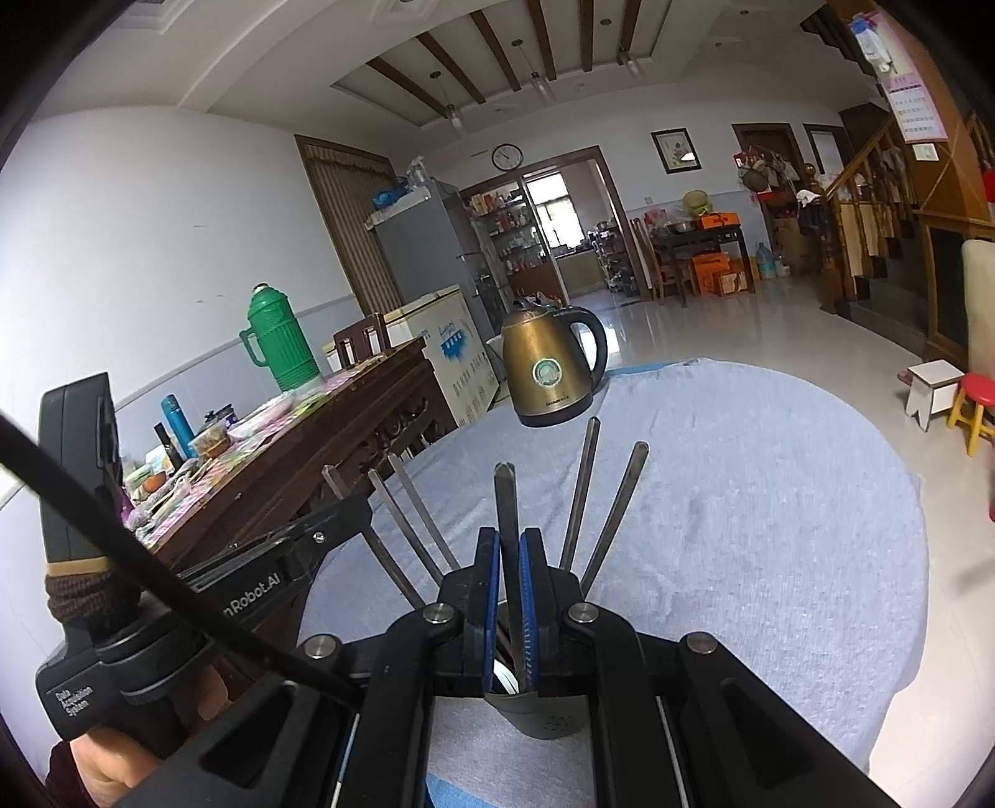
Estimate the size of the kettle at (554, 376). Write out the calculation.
Physical span ≈ 20.7 cm
Opposite edges: (554, 311), (554, 424)
Span in pixels = 424 - 311 = 113 px
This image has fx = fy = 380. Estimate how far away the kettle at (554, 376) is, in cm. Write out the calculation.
Depth = focal length × physical span / span in pixels = 380 × 20.7 / 113 = 69.6 cm
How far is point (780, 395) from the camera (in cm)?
49.2
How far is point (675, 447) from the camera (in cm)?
49.5
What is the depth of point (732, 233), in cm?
292.8
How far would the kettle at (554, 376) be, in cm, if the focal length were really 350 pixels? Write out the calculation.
Depth = focal length × physical span / span in pixels = 350 × 20.7 / 113 = 64.1 cm
